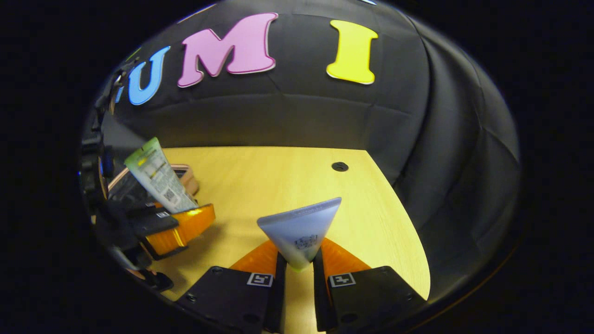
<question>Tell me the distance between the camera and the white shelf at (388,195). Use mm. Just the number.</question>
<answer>Not in the image</answer>
<question>How much distance lies between the point at (218,159) and the pale tube at (301,232), point to point? Use mm. Just the number.</question>
<answer>511</answer>
